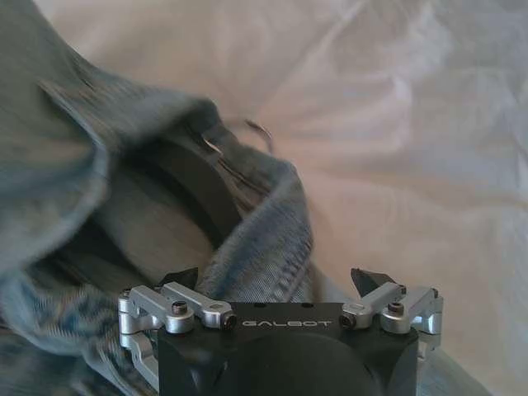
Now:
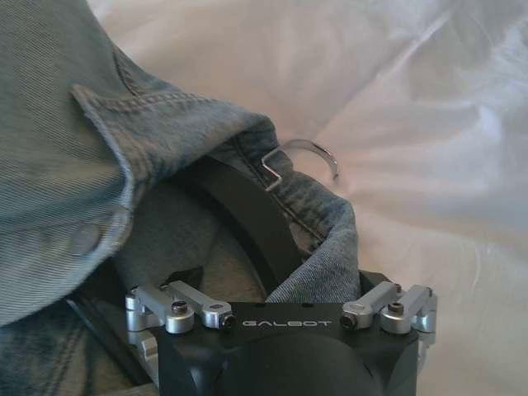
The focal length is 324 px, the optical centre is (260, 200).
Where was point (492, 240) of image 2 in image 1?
[405, 186]
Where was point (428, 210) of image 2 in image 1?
[353, 166]
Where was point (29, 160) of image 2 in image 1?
[12, 144]
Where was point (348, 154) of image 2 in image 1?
[284, 125]
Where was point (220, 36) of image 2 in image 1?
[164, 29]
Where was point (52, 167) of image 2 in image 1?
[31, 150]
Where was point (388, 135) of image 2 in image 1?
[318, 106]
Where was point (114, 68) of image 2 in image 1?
[71, 63]
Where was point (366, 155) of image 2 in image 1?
[300, 124]
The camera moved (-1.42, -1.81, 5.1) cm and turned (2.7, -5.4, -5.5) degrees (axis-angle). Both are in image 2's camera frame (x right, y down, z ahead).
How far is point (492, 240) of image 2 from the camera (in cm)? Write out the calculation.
Same point in image 1: (405, 186)
Lens distortion: small
Without the rotation = (405, 186) rotated by (-2.7, 5.4, 5.5) degrees = (443, 217)
Shift in x = 443 - 492 = -49 px
Pixels from centre = 443 - 260 = 183 px
Depth = (focal length · move right - pixels from centre · move ahead) / shift = (324 · (-1.42) - 183 · 5.1) / (-49) = (-460.08 - 933.3) / (-49) = -1393.38 / (-49) = 28.4 cm
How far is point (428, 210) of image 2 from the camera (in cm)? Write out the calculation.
Same point in image 1: (353, 166)
Lens distortion: small
Without the rotation = (353, 166) rotated by (-2.7, 5.4, 5.5) degrees = (389, 191)
Shift in x = 389 - 428 = -39 px
Pixels from centre = 389 - 260 = 129 px
Depth = (focal length · move right - pixels from centre · move ahead) / shift = (324 · (-1.42) - 129 · 5.1) / (-39) = (-460.08 - 657.9) / (-39) = -1117.98 / (-39) = 28.7 cm
